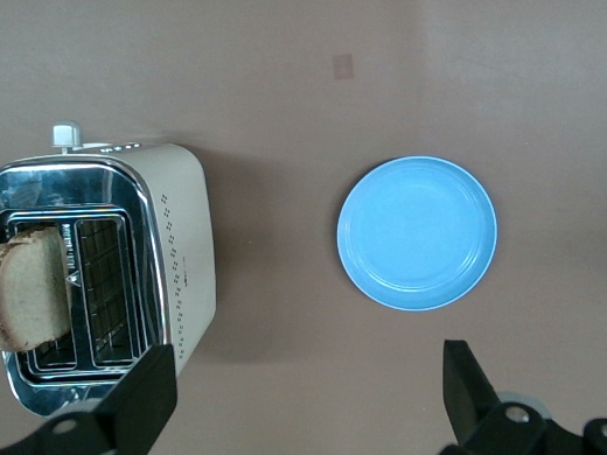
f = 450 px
What distance is the toast slice from the robot's fingertips? Reply in plain English. It measures 33 cm.
